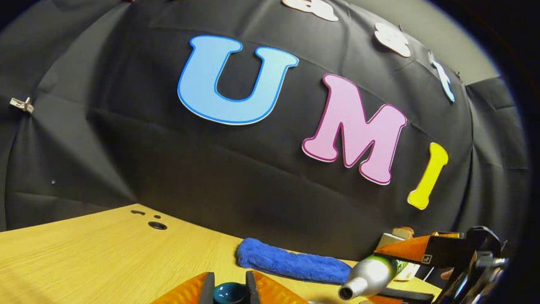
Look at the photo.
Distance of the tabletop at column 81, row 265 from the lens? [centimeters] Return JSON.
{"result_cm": 13.3}
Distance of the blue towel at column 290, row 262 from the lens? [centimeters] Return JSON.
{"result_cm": 41.2}
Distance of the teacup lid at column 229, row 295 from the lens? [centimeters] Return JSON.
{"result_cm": 9.6}
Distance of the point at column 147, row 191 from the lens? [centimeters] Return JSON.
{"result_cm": 53.8}
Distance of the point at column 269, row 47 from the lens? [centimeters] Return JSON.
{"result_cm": 58.5}
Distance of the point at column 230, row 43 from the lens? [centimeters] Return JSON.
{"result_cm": 55.7}
